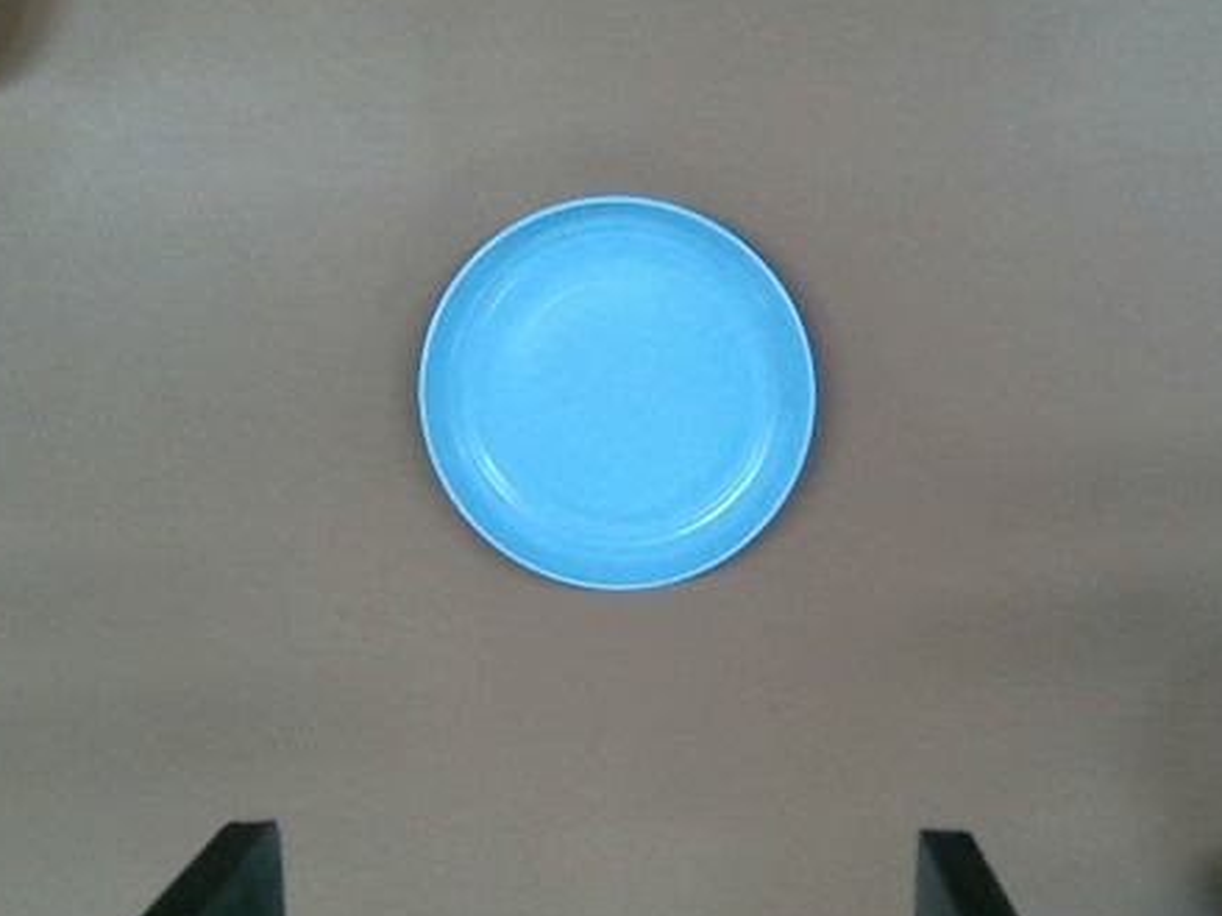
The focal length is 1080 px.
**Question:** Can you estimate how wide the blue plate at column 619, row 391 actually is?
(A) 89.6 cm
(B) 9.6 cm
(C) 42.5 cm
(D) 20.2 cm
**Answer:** D

